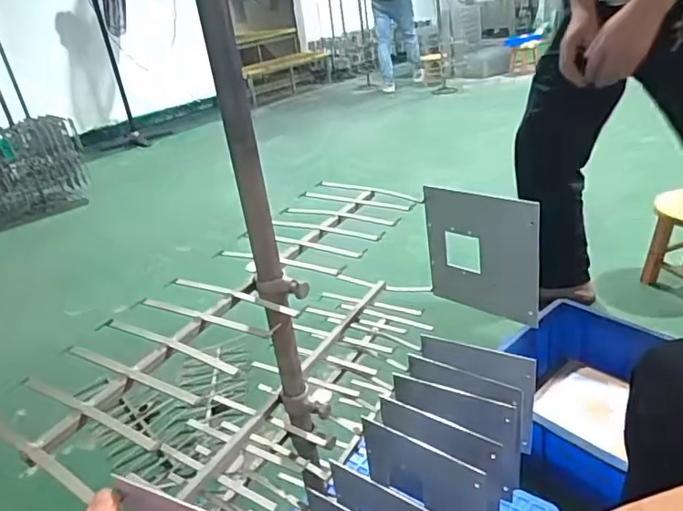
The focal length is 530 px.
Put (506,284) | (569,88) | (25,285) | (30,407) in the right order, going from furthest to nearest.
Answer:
(25,285) > (30,407) > (569,88) > (506,284)

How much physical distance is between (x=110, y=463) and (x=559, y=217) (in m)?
1.332

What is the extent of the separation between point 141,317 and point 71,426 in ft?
5.808

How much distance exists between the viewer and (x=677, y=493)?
0.369 metres

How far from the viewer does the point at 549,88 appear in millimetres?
1317

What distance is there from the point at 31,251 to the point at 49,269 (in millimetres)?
152

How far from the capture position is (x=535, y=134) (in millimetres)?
1374

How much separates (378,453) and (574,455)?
0.504m

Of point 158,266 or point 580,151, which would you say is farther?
point 158,266

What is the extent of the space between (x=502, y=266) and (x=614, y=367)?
2.372 feet

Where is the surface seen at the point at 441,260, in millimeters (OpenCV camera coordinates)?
(138, 7, 736)

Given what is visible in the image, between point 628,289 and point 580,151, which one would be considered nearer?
point 580,151

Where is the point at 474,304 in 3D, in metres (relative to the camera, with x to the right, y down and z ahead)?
(0.182, 0.067, 0.728)

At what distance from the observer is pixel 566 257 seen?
1.568 meters

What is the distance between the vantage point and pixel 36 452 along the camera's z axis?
35.6 centimetres

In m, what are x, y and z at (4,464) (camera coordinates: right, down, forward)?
(-0.803, 0.497, 1.267)

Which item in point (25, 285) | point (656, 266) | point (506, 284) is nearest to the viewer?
point (506, 284)

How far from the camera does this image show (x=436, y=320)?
51.45 inches

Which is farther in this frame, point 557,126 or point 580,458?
point 557,126

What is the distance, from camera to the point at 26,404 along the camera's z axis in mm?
1445

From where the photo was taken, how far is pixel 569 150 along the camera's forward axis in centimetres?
139.8

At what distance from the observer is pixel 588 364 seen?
1.226 meters

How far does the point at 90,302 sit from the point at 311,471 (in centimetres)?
172.4
